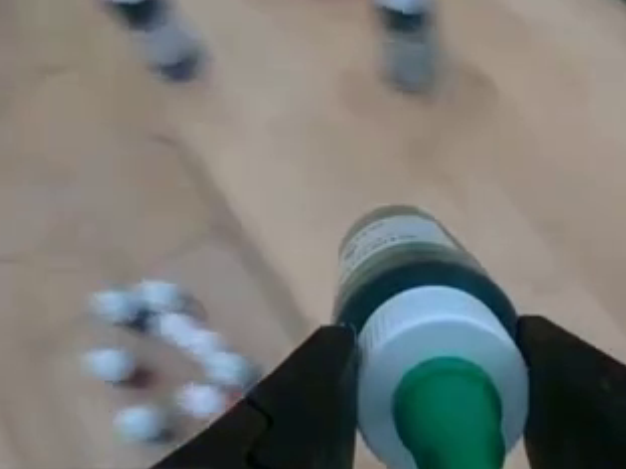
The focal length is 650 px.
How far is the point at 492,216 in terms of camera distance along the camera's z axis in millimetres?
411

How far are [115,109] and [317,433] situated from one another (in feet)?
1.58

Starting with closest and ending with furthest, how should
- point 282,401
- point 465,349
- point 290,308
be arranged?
point 282,401, point 465,349, point 290,308

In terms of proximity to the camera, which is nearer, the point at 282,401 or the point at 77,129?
the point at 282,401

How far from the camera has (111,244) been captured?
0.47m

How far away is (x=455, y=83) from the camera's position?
1.485 feet

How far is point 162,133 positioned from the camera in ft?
1.62

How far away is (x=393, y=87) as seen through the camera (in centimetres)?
46.1

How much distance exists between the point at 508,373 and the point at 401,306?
2.1cm

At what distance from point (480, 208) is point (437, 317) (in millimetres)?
325

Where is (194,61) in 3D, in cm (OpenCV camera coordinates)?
(-8.8, -13.0, 49.7)

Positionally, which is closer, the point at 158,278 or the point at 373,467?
the point at 373,467

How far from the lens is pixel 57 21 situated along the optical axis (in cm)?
55.9

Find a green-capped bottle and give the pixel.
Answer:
(425, 333)

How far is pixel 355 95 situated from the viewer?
468 millimetres

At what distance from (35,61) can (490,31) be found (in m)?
0.36

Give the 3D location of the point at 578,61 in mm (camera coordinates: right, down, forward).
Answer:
(186, -121, 439)

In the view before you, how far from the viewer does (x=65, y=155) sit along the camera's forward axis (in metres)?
0.51
